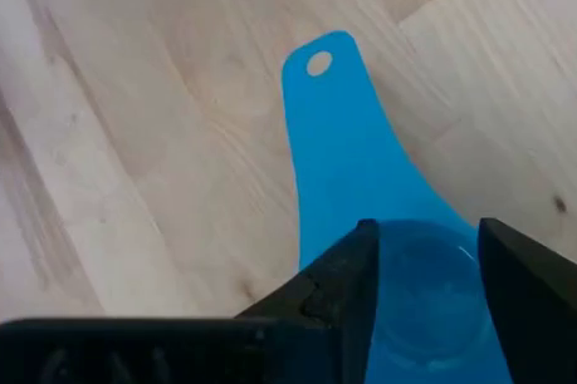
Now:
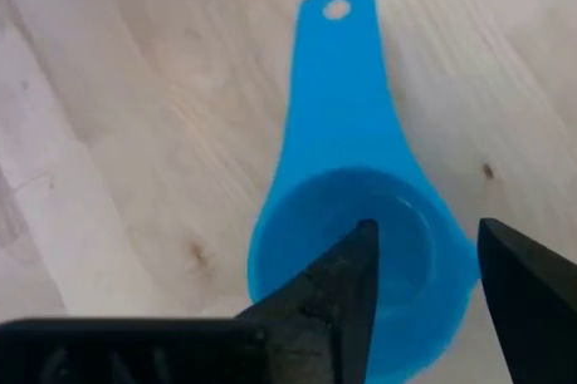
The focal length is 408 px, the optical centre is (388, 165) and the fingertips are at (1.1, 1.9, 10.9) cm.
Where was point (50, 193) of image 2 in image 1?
[102, 228]
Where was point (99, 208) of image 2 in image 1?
[148, 243]
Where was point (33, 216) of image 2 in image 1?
[85, 250]
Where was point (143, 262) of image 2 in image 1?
[194, 299]
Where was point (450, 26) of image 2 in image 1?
[514, 47]
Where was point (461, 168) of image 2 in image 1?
[531, 203]
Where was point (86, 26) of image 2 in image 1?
[129, 57]
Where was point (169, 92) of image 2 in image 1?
[212, 122]
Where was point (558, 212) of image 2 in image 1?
out of view
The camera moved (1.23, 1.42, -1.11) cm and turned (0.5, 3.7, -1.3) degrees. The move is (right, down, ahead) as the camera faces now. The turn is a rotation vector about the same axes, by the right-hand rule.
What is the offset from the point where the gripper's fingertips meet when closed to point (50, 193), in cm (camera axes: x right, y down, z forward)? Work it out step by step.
In image 1: (102, 228)
Lens distortion: small
Without the rotation = (102, 228) rotated by (-0.5, -3.7, 1.3) degrees = (59, 228)
Shift in y = 228 − 193 = 35 px
Pixels from centre = 228 − 165 = 63 px
Depth = (focal length × move down − pixels from centre × move ahead) ÷ shift = (408 × 1.42 − 63 × (-1.11)) ÷ 35 = (579.36 − (-69.93)) ÷ 35 = 649.29 ÷ 35 = 18.6 cm
Right of the camera ≈ -15.6 cm
Down from the camera ≈ 1.3 cm
From the fingertips = (right, down, depth) − fingertips = (-15.6, 1.3, 18.6) − (1.1, 1.9, 10.9) = (-16.7, -0.6, 7.7) cm
Between the fingers? no
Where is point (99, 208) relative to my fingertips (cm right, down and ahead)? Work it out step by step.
In image 1: (148, 243)
Lens distortion: small
Without the rotation = (148, 243) rotated by (-0.5, -3.7, 1.3) degrees = (109, 244)
Shift in y = 244 − 208 = 36 px
Pixels from centre = 244 − 165 = 79 px
Depth = (focal length × move down − pixels from centre × move ahead) ÷ shift = (408 × 1.42 − 79 × (-1.11)) ÷ 36 = (579.36 − (-87.69)) ÷ 36 = 667.05 ÷ 36 = 18.5 cm
Right of the camera = (x − centre x) × depth ÷ focal length = (99 − 388) × 18.5 ÷ 408 = -13.1 cm
Down from the camera = (y − centre y) × depth ÷ focal length = (208 − 165) × 18.5 ÷ 408 = 1.9 cm
From the fingertips = (right, down, depth) − fingertips = (-13.1, 1.9, 18.5) − (1.1, 1.9, 10.9) = (-14.2, 0.0, 7.6) cm
Between the fingers? no
